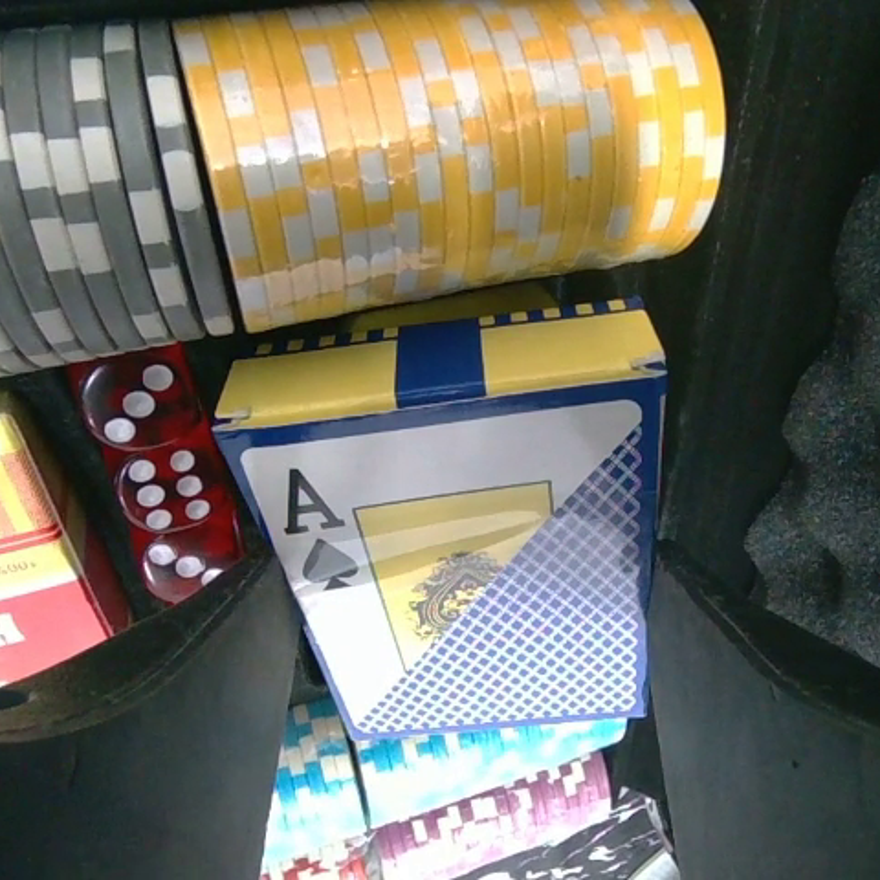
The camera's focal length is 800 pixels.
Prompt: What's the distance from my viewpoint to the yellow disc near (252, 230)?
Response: about 9.1 cm

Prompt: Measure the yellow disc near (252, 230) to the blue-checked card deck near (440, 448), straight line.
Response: about 4.0 cm

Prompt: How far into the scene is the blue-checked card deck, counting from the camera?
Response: about 11.5 cm

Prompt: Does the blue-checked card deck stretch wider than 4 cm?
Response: yes

